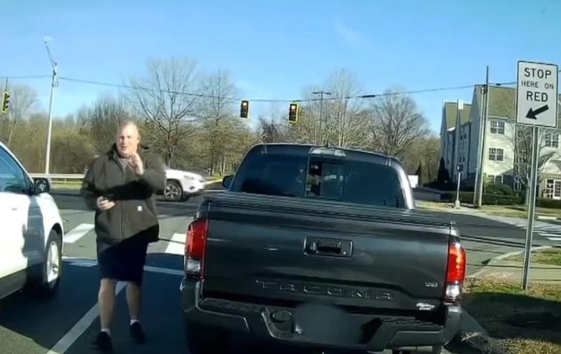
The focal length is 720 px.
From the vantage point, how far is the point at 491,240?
2123 cm

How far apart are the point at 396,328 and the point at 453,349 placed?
2.80 m

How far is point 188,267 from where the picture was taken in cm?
510

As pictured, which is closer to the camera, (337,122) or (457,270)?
(457,270)

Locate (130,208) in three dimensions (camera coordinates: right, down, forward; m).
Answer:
(-1.34, 0.28, 6.50)

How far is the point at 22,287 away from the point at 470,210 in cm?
3891

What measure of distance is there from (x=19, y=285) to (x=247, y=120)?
6428 cm

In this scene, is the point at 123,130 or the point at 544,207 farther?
the point at 544,207

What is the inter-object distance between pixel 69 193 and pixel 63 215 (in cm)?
1327

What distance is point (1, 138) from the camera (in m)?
57.3

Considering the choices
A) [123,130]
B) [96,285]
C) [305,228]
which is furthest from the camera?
[96,285]

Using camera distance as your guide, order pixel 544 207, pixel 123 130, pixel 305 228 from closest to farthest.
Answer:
pixel 305 228 → pixel 123 130 → pixel 544 207

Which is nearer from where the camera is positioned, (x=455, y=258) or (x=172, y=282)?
(x=455, y=258)

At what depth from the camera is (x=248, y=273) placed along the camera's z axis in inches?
197

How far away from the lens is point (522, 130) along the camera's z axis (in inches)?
2349

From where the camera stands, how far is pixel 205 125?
207ft

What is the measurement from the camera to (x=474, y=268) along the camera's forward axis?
1385 cm

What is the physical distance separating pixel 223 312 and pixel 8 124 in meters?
58.0

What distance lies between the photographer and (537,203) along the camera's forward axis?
56.0 m

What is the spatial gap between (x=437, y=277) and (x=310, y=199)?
1.95 metres

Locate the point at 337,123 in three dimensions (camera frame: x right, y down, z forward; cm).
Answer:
(523, -491, 6590)

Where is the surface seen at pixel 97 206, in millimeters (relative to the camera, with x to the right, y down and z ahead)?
(-1625, 263, 6456)

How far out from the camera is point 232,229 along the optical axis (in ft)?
16.4
